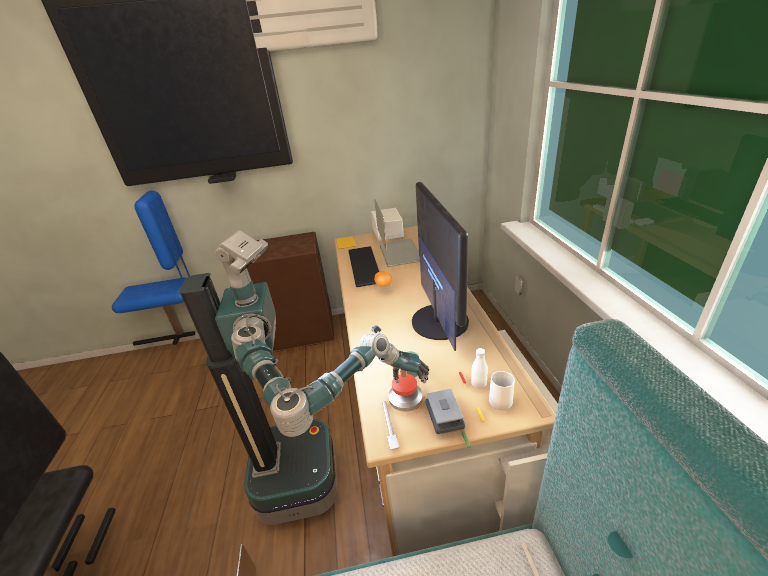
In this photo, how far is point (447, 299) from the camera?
1487mm

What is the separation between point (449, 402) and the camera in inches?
50.75

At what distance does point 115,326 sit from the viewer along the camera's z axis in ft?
9.623

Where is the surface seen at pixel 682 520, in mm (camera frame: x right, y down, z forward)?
(492, 383, 635)

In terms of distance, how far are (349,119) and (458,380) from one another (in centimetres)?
182.3

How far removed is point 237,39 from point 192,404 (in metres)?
2.198

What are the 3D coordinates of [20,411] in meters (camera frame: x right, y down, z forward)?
(-1.174, 0.399, 1.243)

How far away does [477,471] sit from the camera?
4.511 feet

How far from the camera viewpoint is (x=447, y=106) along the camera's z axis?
2.529 meters

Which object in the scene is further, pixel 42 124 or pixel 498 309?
pixel 498 309

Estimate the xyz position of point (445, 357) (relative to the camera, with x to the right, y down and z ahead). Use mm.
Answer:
(251, 283, 1569)

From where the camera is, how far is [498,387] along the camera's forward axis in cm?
127.4

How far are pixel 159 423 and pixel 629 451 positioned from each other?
254.1cm

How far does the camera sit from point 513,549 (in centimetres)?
116.4

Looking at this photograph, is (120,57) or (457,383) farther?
(120,57)

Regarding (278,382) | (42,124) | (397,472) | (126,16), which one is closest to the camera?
(278,382)

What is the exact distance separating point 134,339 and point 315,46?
2510 mm

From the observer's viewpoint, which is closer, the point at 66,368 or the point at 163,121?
the point at 163,121

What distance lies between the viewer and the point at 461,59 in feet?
7.878

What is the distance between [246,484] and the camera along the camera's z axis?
1728 millimetres

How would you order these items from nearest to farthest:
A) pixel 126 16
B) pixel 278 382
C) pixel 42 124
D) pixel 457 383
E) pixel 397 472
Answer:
1. pixel 278 382
2. pixel 397 472
3. pixel 457 383
4. pixel 126 16
5. pixel 42 124

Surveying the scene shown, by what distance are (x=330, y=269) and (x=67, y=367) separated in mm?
2137

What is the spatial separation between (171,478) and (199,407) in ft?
1.589
